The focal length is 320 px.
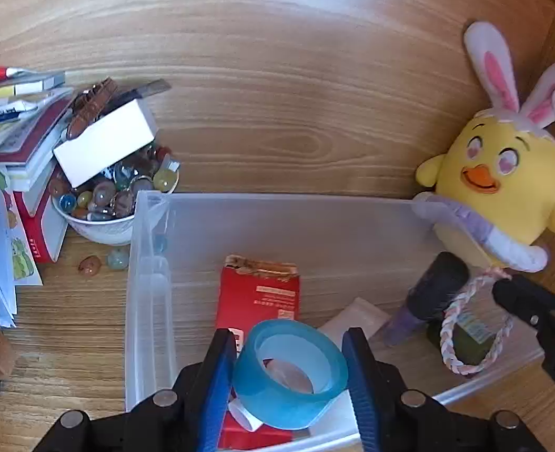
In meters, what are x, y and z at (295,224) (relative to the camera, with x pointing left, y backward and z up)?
(-0.014, -0.241, 0.001)

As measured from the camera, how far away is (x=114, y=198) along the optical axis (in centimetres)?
21.4

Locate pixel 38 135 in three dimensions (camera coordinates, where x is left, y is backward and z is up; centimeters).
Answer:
(16.2, -17.0, 6.6)

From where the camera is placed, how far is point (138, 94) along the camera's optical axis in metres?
0.212

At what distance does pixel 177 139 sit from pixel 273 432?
0.851 feet

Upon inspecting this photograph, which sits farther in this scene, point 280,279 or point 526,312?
point 280,279

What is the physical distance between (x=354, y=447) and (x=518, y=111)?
14.83 inches

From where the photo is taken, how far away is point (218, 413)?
79mm

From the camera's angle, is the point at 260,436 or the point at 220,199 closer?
the point at 260,436

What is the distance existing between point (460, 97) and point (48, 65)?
0.435 metres

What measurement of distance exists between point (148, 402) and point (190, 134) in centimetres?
26.5

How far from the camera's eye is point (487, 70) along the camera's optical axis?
271 millimetres

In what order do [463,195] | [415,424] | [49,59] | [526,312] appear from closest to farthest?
[415,424], [526,312], [49,59], [463,195]

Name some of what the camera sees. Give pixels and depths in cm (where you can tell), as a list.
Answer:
- beige strip [356,318]: 23.2 cm
- red box [259,305]: 20.9 cm
- yellow chick plush [501,194]: 26.0 cm
- clear plastic bin [149,295]
- blue tape roll [291,374]
- black cap [435,288]: 17.8 cm

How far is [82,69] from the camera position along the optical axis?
0.221 m

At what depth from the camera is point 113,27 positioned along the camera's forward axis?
206 mm

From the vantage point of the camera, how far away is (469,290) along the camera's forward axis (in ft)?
0.575

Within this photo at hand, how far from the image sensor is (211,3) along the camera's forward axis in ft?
0.714
